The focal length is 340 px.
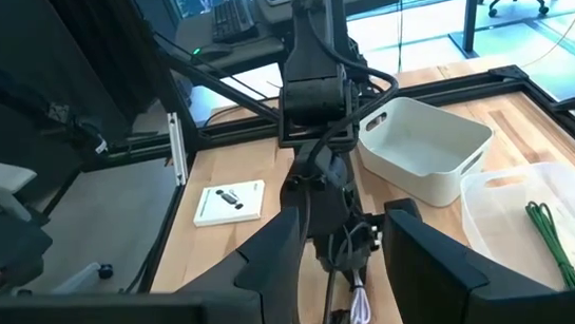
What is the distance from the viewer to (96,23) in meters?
2.398

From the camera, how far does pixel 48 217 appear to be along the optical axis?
7.221 feet

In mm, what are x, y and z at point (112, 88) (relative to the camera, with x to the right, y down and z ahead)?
(-1377, -584, 2780)

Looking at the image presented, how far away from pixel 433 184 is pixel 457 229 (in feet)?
0.243

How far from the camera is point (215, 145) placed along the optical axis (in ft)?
2.642

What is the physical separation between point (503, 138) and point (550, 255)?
253 millimetres

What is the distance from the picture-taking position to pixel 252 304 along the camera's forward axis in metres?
0.053

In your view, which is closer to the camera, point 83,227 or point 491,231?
point 491,231

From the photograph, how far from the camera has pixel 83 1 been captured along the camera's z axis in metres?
2.294

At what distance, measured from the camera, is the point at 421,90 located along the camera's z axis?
766mm

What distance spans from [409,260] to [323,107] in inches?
9.78

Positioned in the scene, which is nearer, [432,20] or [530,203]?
[530,203]

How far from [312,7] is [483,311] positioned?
325 millimetres

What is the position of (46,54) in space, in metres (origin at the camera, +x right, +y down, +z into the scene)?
(-1.513, -0.680, 2.239)

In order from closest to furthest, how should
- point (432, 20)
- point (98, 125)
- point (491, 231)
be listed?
1. point (491, 231)
2. point (98, 125)
3. point (432, 20)

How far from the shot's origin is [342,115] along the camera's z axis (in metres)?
0.318

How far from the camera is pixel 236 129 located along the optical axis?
82.5 cm

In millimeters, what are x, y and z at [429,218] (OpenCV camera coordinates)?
(217, 87, 505)

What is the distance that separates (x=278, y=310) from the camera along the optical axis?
70mm

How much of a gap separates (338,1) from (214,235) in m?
0.412

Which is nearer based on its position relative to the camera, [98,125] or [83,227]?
[98,125]

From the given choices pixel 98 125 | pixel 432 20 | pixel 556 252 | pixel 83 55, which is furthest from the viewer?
pixel 432 20

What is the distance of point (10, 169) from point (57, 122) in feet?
2.864
